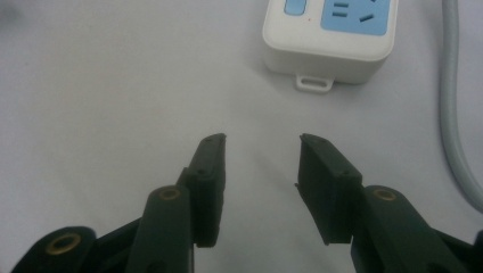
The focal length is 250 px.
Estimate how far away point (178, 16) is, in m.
0.183
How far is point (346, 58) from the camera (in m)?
0.130
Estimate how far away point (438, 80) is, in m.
0.149
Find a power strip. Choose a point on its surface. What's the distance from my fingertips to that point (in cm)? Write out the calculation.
Where the fingertips would meet: at (260, 150), depth: about 11.2 cm
Power strip: at (329, 36), depth: about 13.3 cm
Ahead = object depth - fingertip depth = 13.3 - 11.2 = 2.1 cm
Right of the fingertips: about 3.9 cm
Down from the fingertips: about -6.0 cm
Straight-line distance = sqrt(ahead^2 + right^2 + down^2) = sqrt(2.1^2 + 3.9^2 + (-6.0)^2) = 7.5 cm
